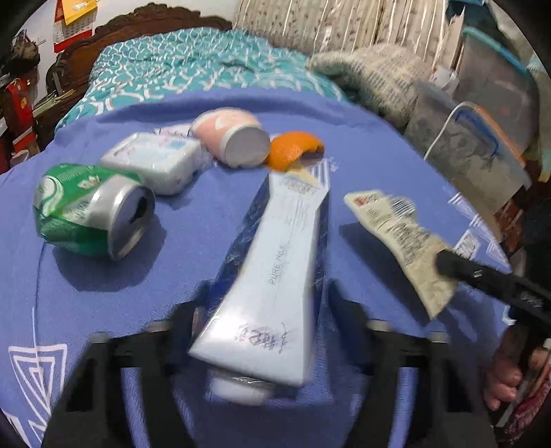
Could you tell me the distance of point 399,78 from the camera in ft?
1.64

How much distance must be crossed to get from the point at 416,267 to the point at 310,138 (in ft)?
0.66

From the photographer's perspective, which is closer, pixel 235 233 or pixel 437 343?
pixel 437 343

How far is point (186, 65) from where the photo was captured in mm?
729

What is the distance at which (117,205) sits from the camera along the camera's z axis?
0.312 ft

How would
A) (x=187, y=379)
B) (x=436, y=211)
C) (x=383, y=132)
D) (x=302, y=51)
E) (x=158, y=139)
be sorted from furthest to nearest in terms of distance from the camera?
(x=302, y=51) → (x=383, y=132) → (x=436, y=211) → (x=158, y=139) → (x=187, y=379)

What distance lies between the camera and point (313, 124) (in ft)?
1.23

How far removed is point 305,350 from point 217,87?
506mm

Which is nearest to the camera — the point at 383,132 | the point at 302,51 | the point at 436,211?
the point at 436,211

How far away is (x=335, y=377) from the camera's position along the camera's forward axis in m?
0.10

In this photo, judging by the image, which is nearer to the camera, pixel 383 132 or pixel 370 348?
pixel 370 348

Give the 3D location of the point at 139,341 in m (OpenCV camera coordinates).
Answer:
(-0.053, 0.046, 0.062)

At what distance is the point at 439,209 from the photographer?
271mm

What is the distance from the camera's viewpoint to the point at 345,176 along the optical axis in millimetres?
260

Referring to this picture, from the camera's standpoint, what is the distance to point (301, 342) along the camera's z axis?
78 millimetres

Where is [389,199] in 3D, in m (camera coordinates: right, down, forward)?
(0.105, -0.023, 0.177)

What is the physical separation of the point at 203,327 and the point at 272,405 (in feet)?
0.21

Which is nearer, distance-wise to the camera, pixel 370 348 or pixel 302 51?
pixel 370 348

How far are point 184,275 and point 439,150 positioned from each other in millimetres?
703

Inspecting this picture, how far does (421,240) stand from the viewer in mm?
148

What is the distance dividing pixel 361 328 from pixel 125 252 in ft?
0.50

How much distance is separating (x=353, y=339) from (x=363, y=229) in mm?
142

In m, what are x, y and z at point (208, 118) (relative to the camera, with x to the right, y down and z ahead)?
(-0.078, -0.127, 0.225)
